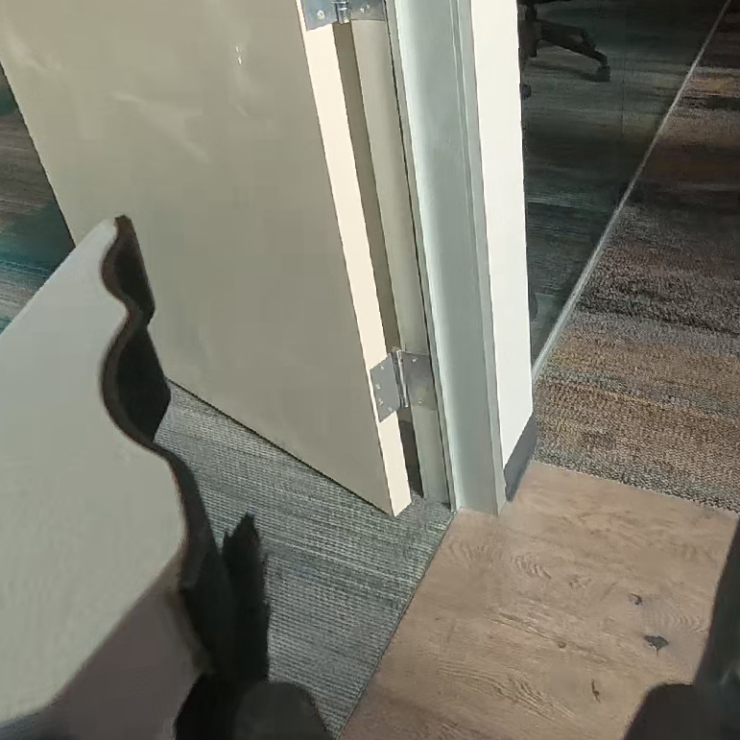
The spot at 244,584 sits 1379 mm from the camera.
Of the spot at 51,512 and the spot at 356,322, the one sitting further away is the spot at 356,322.
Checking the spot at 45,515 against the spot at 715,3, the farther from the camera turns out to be the spot at 715,3.
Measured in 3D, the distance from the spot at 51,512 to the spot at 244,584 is 1348 mm.
